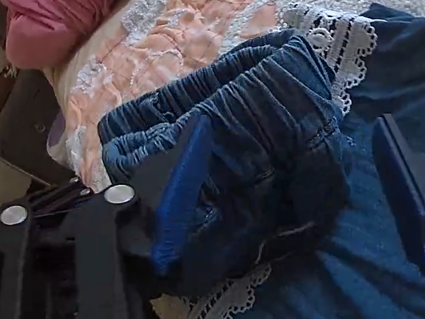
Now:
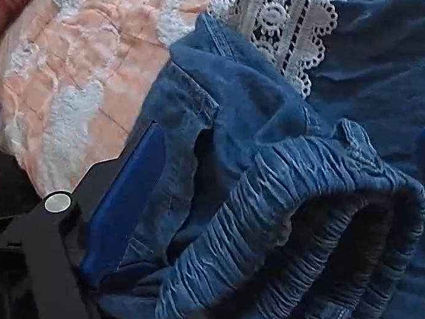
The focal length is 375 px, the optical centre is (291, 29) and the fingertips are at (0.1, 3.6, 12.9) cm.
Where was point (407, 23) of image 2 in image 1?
out of view
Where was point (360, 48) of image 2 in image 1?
[398, 69]
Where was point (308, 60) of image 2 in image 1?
[350, 80]
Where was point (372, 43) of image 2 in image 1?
[410, 64]
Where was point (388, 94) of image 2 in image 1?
[422, 115]
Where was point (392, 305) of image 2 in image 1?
out of view
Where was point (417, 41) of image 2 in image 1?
out of view
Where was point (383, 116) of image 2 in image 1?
[416, 136]
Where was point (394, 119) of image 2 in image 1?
out of view
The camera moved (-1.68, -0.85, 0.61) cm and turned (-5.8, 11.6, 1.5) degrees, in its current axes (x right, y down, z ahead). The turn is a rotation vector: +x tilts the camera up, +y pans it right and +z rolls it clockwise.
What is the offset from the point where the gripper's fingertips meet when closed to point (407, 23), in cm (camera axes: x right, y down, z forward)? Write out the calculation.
Same point in image 1: out of view, so can't triangulate
Depth ≈ 17.2 cm
Right of the camera ≈ 5.5 cm
Down from the camera ≈ -0.3 cm
From the fingertips = (right, down, depth) − fingertips = (5.5, -0.3, 17.2) − (0.1, 3.6, 12.9) = (5.4, -3.9, 4.3) cm
Between the fingers? no
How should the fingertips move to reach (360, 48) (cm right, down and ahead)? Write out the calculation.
Same point in image 1: (398, 69)
Lens distortion: too large to triangulate
Depth ≈ 18.2 cm
Right of the camera = (x − centre x) × depth ÷ focal length = (360 − 291) × 18.2 ÷ 375 = 3.3 cm
Down from the camera = (y − centre y) × depth ÷ focal length = (48 − 29) × 18.2 ÷ 375 = 0.9 cm
From the fingertips = (right, down, depth) − fingertips = (3.3, 0.9, 18.2) − (0.1, 3.6, 12.9) = (3.2, -2.7, 5.3) cm
Between the fingers? no
